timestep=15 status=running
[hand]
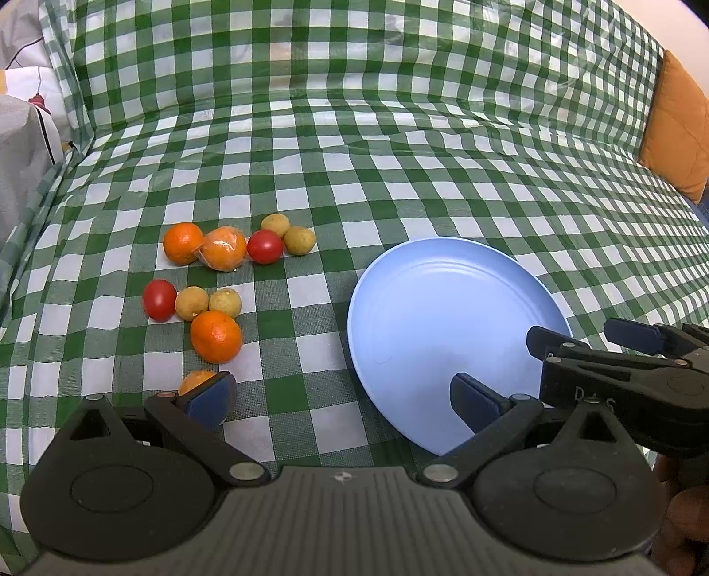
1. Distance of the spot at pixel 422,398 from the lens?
22.4 centimetres.
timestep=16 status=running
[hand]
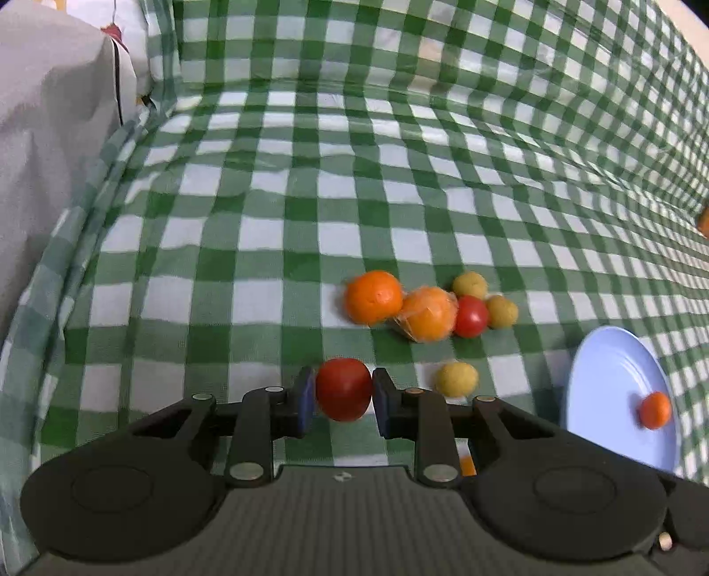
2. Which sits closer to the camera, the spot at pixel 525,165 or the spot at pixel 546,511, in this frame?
The spot at pixel 546,511.
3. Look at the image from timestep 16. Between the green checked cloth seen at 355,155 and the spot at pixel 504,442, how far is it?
30.2 centimetres.
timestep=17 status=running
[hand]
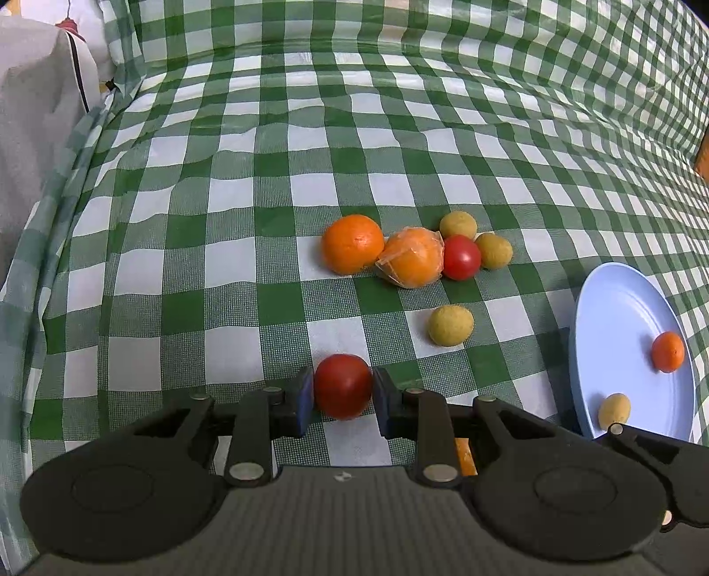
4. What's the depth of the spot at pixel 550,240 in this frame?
24.7 centimetres.
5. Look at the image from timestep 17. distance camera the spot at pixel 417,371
18.6 centimetres.
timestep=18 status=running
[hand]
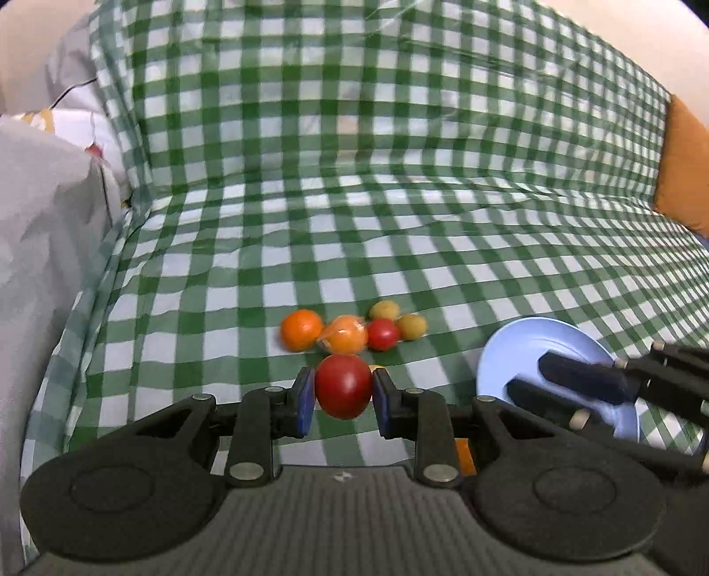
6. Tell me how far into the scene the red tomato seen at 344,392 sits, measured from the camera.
14.0 centimetres.
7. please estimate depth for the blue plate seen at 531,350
30.4 centimetres.
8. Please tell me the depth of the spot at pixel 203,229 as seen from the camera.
40.1 centimetres.
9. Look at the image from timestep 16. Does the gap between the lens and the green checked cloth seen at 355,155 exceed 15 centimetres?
Yes.
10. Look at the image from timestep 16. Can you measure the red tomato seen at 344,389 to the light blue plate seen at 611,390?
26.8 centimetres.
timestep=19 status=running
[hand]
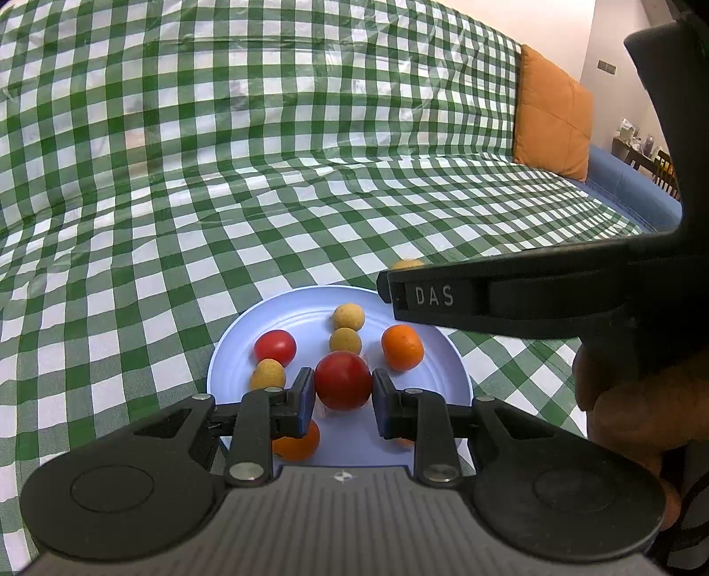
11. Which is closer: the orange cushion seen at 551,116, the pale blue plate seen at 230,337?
The pale blue plate.
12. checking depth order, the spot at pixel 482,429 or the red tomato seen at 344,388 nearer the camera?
The spot at pixel 482,429.
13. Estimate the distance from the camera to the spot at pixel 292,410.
10.2 centimetres.
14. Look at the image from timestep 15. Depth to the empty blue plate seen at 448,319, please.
26.6 centimetres.
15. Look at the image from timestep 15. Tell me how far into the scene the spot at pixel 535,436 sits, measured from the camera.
7.5 centimetres.
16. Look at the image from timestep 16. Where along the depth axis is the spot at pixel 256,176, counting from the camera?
26.8 centimetres.
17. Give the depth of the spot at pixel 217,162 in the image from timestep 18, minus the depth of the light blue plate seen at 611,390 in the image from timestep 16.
23.8 centimetres.
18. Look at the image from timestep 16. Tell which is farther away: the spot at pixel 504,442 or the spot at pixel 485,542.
The spot at pixel 504,442.
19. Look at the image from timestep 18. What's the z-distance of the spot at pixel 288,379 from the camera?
27.5 centimetres.
